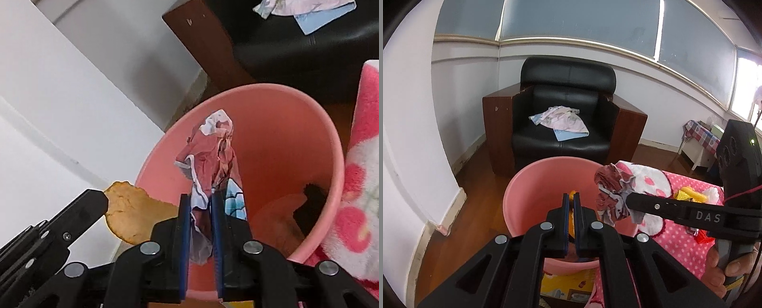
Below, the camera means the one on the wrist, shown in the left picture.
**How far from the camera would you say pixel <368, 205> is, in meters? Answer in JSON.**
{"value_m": 0.144}

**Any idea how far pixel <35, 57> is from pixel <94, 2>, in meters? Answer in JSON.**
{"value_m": 0.483}

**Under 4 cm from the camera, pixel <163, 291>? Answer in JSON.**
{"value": false}

